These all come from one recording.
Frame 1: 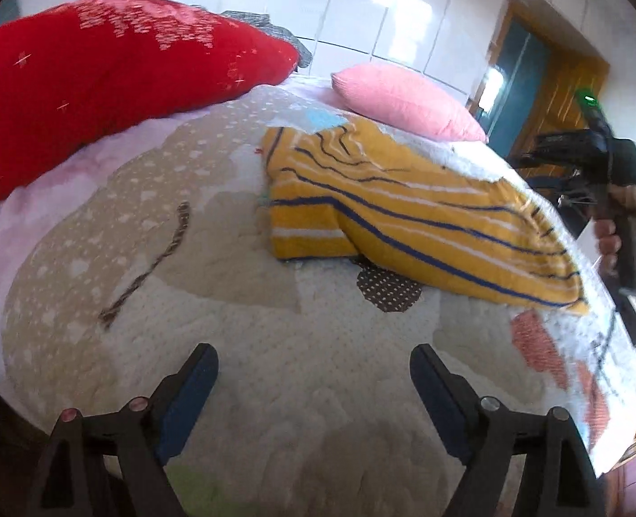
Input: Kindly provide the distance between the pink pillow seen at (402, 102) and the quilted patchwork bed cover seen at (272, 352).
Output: 0.627m
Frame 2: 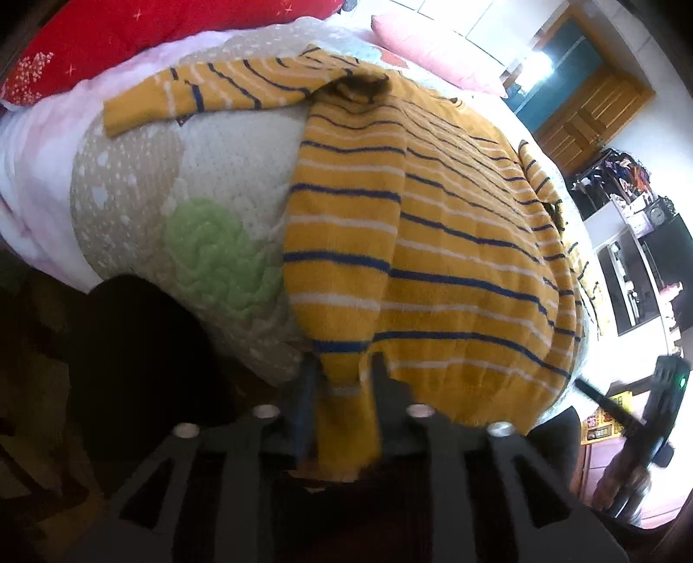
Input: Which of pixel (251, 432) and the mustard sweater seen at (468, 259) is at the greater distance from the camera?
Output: The mustard sweater seen at (468, 259)
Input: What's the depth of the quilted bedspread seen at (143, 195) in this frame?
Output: 0.127m
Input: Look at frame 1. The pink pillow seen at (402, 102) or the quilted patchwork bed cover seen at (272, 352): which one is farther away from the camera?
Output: The pink pillow
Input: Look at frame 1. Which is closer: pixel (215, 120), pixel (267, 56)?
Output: Pixel (215, 120)
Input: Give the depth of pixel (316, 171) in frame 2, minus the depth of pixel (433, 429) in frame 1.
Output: 0.030m
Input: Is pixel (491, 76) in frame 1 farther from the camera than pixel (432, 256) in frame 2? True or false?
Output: True
